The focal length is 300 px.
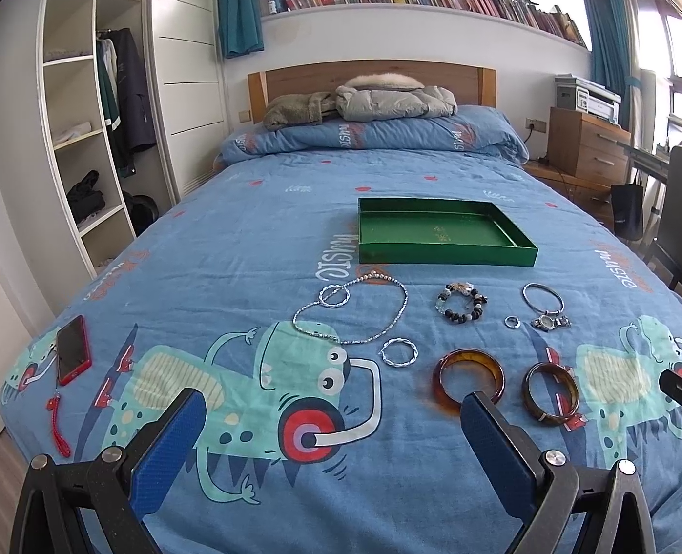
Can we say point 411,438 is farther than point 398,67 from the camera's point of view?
No

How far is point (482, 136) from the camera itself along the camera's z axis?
124.7 cm

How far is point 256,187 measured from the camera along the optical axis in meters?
0.890

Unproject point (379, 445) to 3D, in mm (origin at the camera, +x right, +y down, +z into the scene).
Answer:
(35, 145, 231)

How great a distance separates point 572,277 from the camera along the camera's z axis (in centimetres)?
40.5

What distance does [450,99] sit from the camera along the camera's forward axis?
4.254 ft

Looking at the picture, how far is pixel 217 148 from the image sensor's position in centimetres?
173.3

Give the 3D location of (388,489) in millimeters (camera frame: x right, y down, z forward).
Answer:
(40, 169, 195)

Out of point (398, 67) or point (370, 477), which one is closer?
point (370, 477)

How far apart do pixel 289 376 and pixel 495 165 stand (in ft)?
4.108

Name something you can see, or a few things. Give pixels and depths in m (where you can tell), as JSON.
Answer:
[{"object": "shallow green tray", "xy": [446, 254], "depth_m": 0.434}, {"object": "silver beaded necklace", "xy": [351, 312]}, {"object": "red phone", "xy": [72, 350]}, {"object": "blue cartoon bedspread", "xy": [238, 243], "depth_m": 0.562}, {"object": "amber bangle", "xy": [468, 375]}, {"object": "dark beaded bracelet", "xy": [461, 304]}]

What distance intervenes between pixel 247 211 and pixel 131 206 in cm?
98.5

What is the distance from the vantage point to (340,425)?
25.1 centimetres

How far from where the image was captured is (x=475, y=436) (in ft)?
0.301

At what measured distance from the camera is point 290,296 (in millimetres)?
403

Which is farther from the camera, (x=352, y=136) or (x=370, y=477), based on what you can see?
(x=352, y=136)

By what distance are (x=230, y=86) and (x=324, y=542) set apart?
89.41 inches

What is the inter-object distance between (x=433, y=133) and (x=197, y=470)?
4.880 feet
